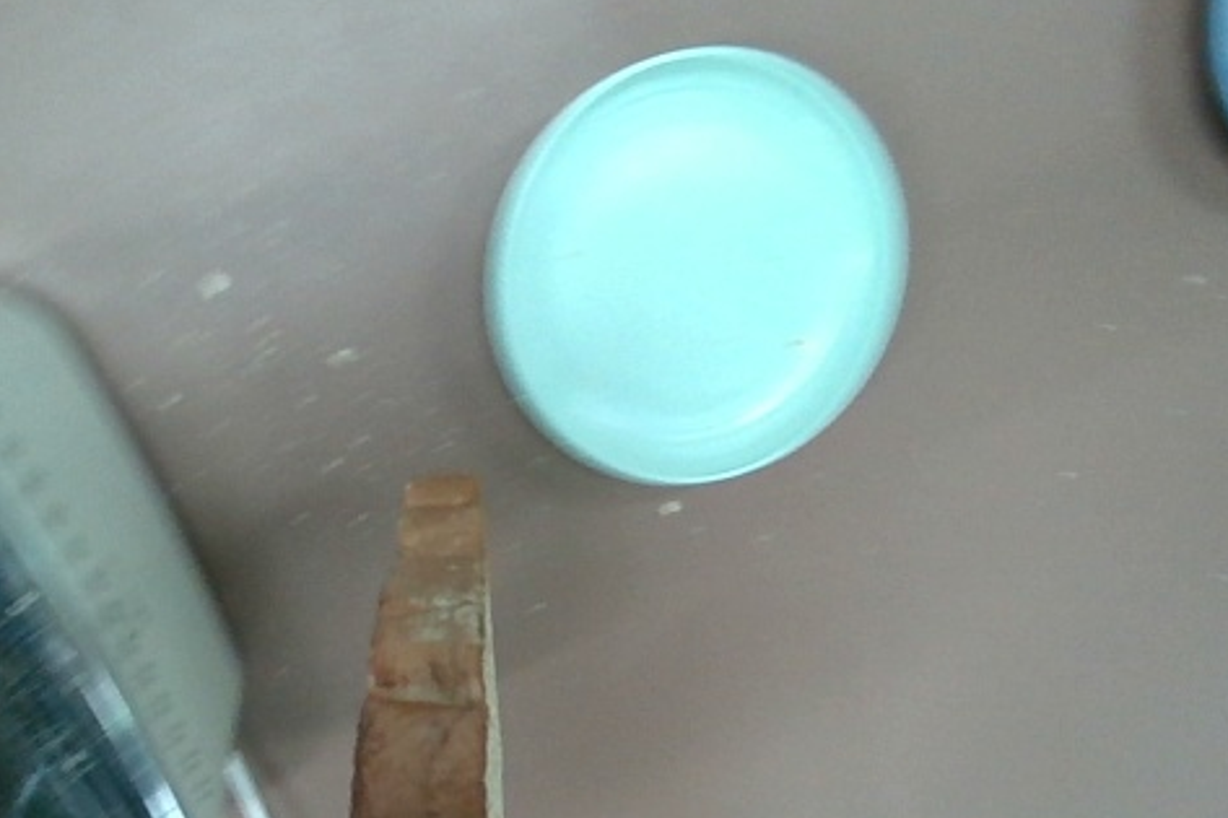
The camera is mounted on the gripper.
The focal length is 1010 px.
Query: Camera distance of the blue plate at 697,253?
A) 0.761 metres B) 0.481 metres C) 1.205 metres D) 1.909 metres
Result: B) 0.481 metres
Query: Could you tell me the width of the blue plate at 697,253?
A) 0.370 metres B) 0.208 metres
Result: B) 0.208 metres
